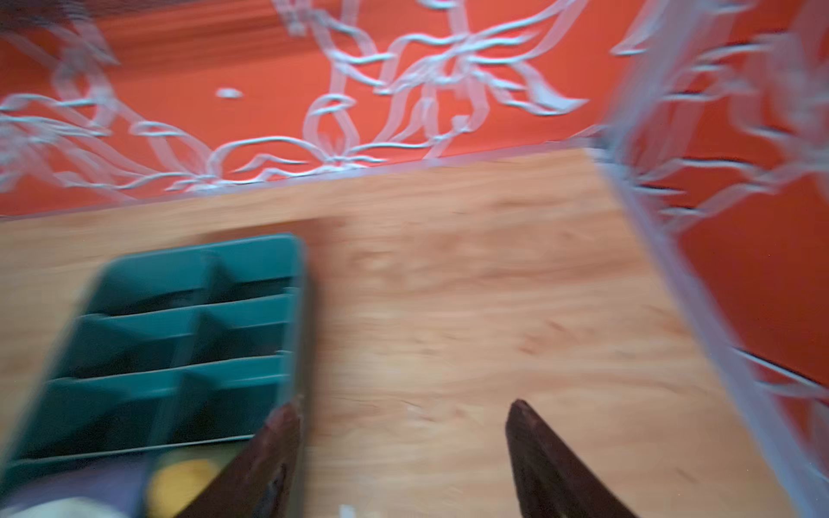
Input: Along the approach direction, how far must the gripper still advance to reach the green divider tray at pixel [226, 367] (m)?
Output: 0.156
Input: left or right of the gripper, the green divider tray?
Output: left
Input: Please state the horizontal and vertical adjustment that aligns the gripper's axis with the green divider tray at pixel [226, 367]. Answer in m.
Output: 0.181 to the left, 0.148 down
